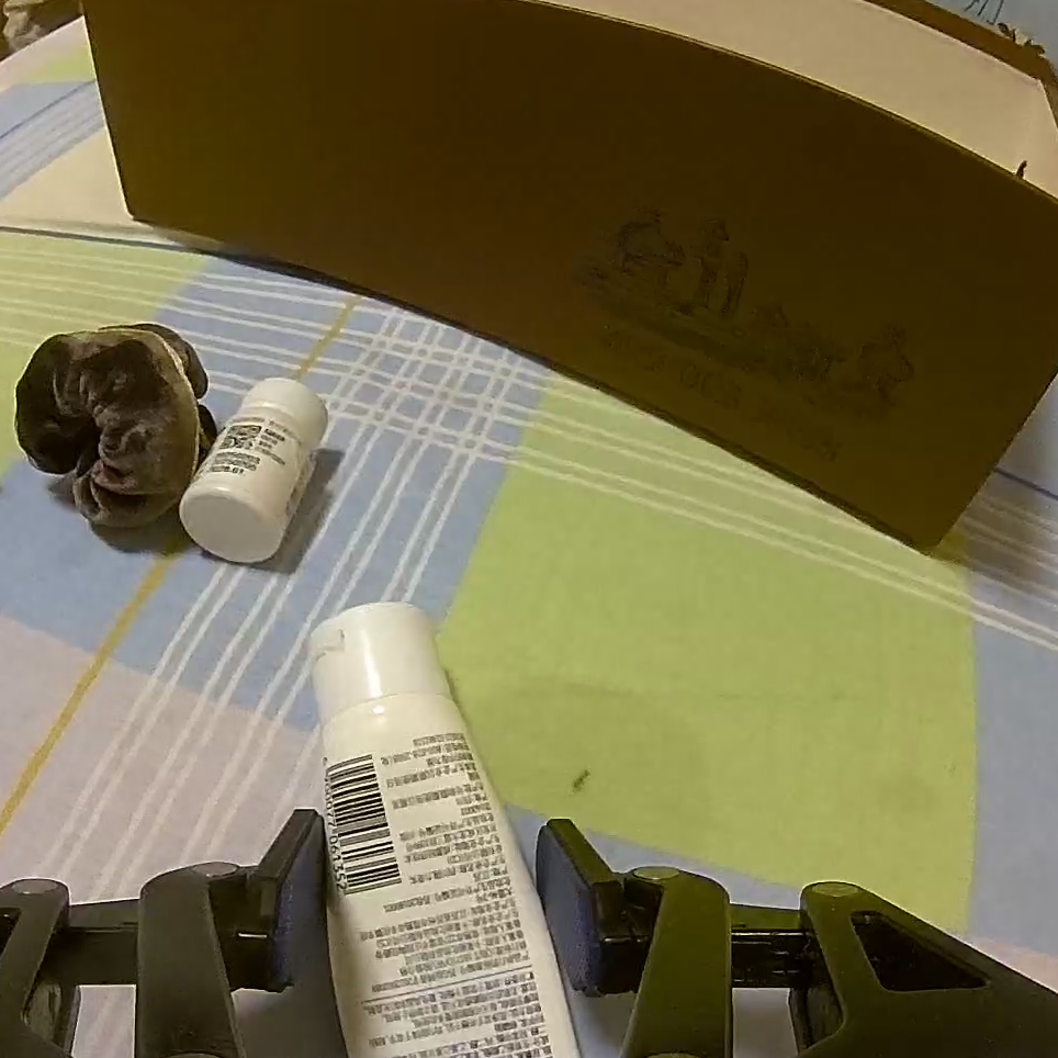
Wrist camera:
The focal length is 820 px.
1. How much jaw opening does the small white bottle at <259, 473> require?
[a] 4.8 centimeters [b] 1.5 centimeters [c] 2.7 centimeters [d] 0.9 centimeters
c
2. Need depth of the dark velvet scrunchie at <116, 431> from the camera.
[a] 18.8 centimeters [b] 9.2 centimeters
a
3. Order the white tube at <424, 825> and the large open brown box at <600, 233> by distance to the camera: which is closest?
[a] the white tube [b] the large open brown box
a
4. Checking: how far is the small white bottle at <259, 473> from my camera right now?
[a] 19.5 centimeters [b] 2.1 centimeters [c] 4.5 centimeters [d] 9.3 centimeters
a
